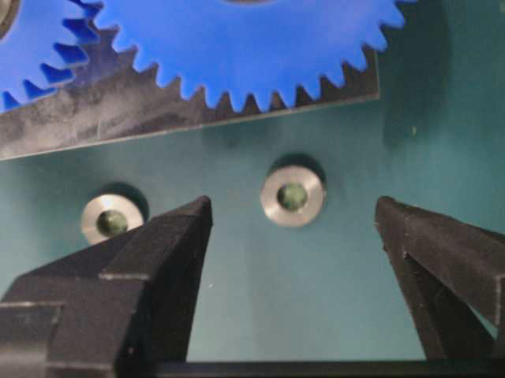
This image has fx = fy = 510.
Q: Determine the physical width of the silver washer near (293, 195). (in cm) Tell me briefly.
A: Width-wise, the silver washer near (293, 195) comes in at 2.5 cm.
